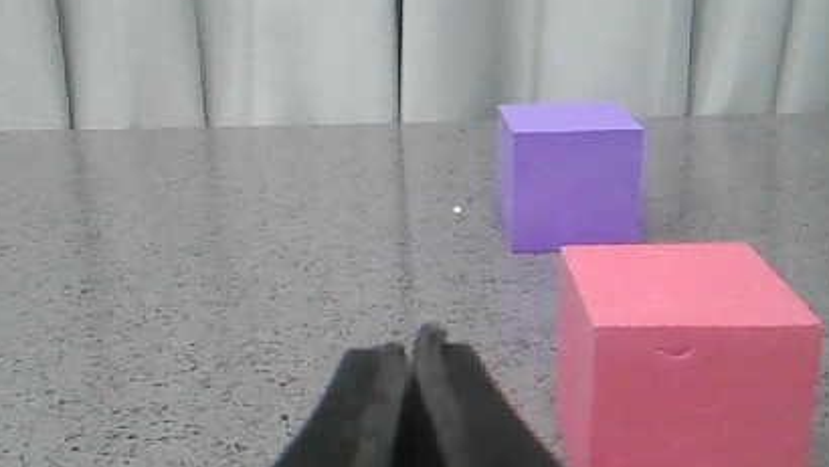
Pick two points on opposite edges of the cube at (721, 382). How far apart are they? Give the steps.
Physical size ≈ 7.5 cm
Edges: (559, 382), (815, 382)
Apparent size = 815 − 559 = 256 px
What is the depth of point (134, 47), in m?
0.716
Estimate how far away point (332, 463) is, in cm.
8.9
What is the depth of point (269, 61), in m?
0.728
